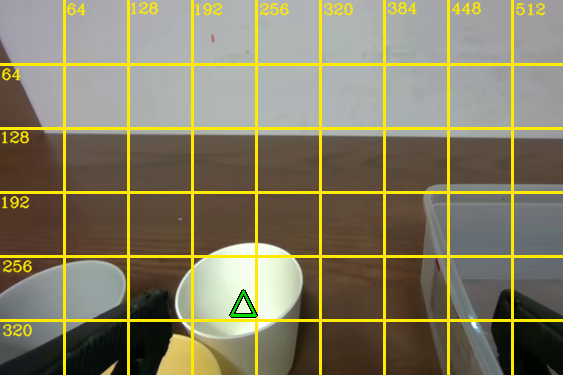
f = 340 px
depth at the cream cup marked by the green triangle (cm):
25.2
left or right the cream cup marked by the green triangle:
left
